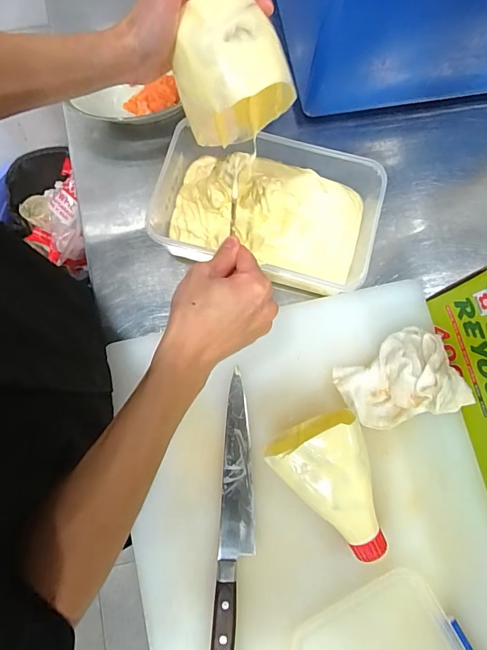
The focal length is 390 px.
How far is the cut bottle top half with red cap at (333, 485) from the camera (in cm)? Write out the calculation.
Edge pixels: (277, 436), (386, 551)
Real span ≈ 16.1 cm
Span in pixels = √((386 − 277)² + (551 − 436)²) = 158 px
Depth = focal length × real span / span in pixels = 390 × 16.1 / 158 = 39.7 cm
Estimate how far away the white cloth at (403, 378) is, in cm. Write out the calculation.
Edge pixels: (347, 407), (445, 350)
Real span ≈ 12.5 cm
Span in pixels = √((445 − 347)² + (407 − 350)²) = 113 px
Depth = focal length × real span / span in pixels = 390 × 12.5 / 113 = 43.1 cm
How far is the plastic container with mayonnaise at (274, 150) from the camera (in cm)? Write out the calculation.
Edge pixels: (156, 182), (375, 237)
Real span ≈ 27.9 cm
Span in pixels = √((375 − 156)² + (237 − 182)²) = 226 px
Depth = focal length × real span / span in pixels = 390 × 27.9 / 226 = 48.1 cm
